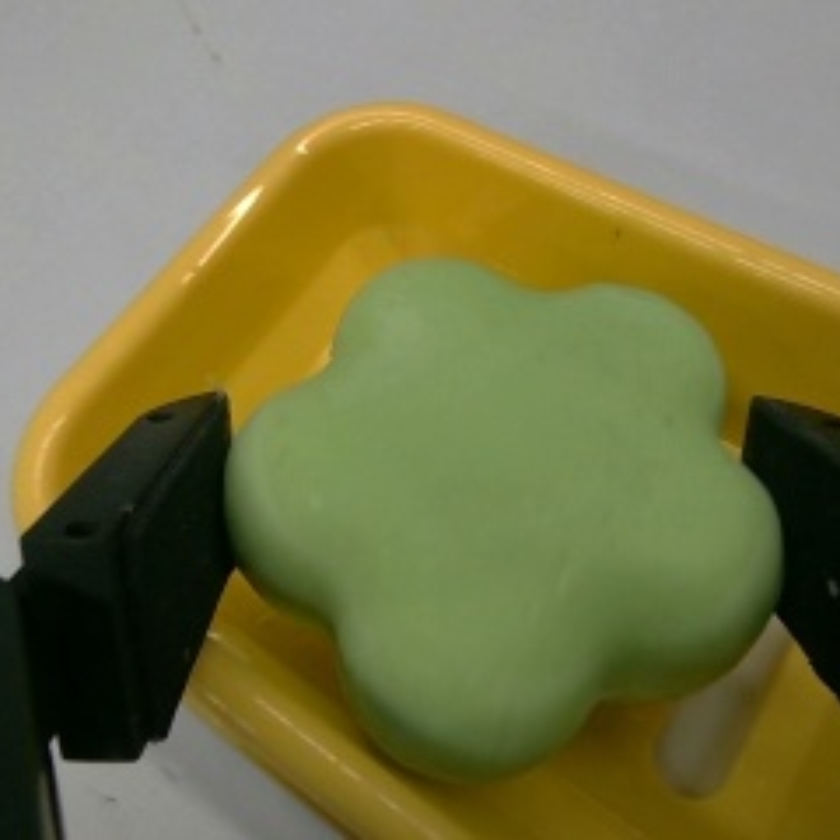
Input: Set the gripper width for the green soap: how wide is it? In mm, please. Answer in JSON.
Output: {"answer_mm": 50}
